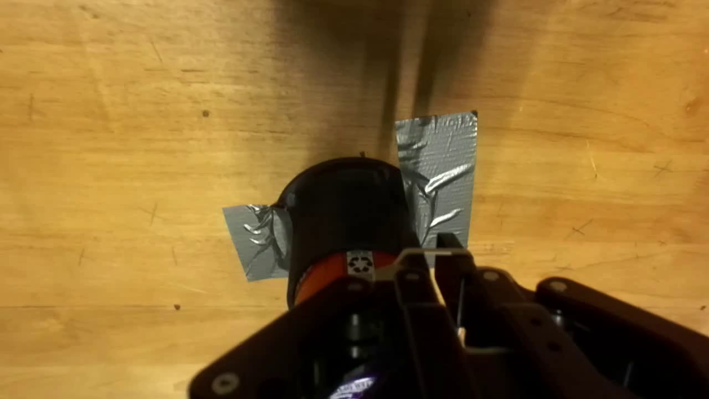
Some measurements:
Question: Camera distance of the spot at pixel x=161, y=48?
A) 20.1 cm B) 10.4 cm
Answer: A)

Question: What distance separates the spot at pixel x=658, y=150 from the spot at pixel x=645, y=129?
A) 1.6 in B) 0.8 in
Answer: B)

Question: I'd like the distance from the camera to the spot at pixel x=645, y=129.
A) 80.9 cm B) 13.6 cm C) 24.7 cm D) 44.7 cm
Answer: C)

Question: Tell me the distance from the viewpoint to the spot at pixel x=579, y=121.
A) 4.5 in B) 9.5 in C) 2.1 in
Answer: B)

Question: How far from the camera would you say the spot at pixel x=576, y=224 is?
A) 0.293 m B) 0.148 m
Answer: A)

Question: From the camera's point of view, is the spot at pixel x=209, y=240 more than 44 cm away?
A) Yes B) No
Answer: B)

